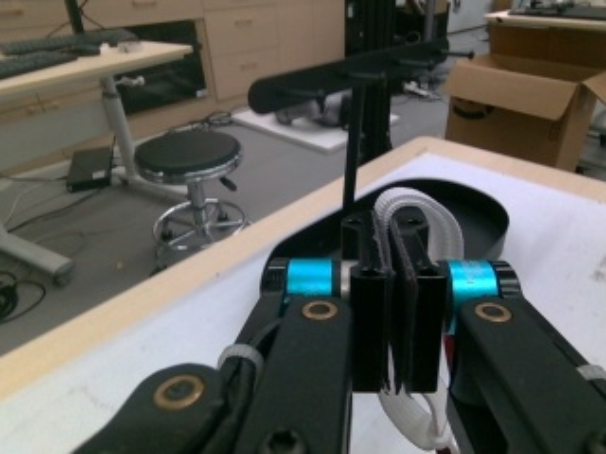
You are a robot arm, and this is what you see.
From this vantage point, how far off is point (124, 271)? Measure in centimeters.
148.8 centimeters
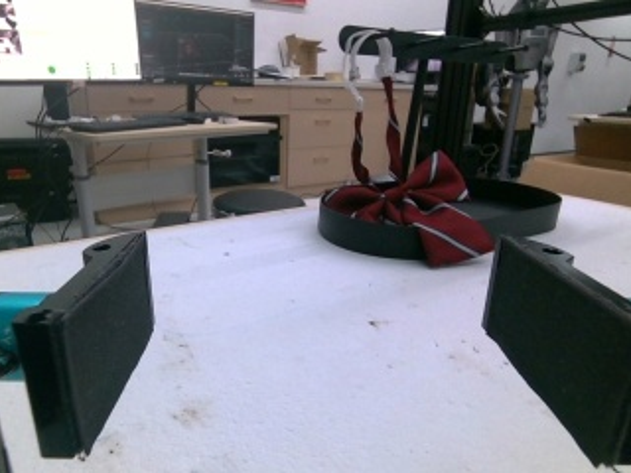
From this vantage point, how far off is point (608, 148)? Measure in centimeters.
190.9 centimeters
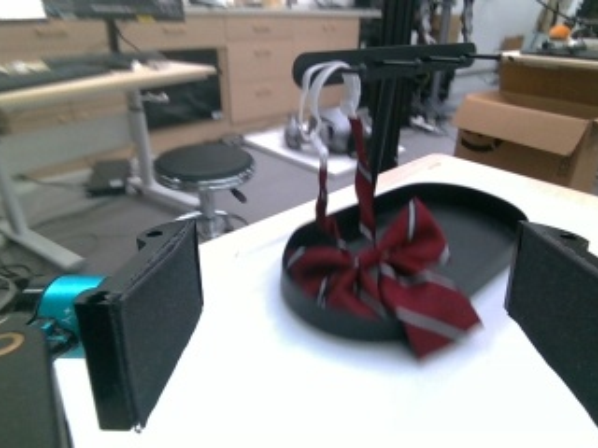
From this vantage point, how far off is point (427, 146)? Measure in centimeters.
284.6 centimeters
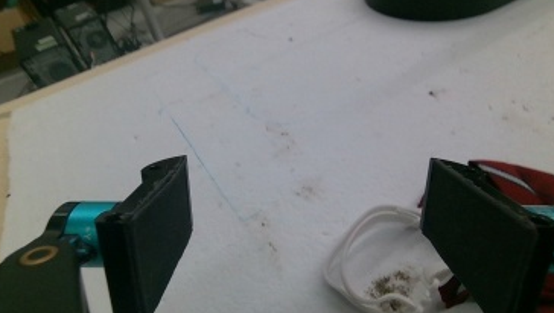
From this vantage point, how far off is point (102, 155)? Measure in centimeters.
25.9 centimeters
